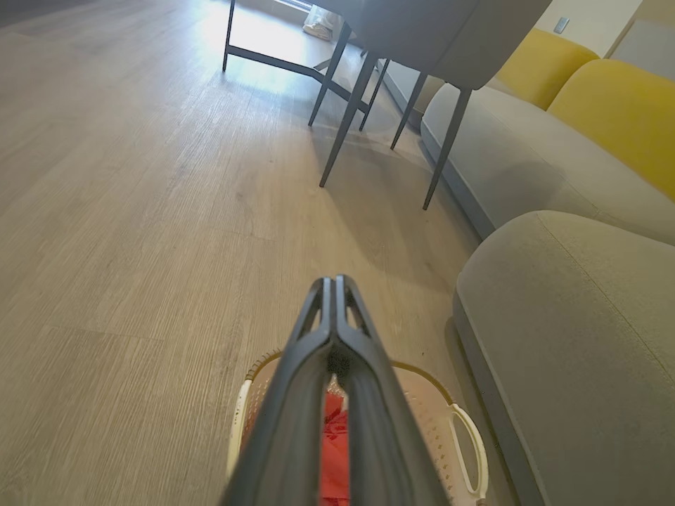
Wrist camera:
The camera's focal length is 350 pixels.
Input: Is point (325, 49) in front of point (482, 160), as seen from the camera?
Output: no
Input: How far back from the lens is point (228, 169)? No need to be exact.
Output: 102 centimeters
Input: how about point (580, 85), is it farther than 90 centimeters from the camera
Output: yes
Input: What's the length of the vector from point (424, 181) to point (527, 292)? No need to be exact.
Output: 90 centimeters
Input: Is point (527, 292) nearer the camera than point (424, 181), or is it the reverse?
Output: point (527, 292)
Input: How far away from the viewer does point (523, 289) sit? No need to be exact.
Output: 58 centimeters
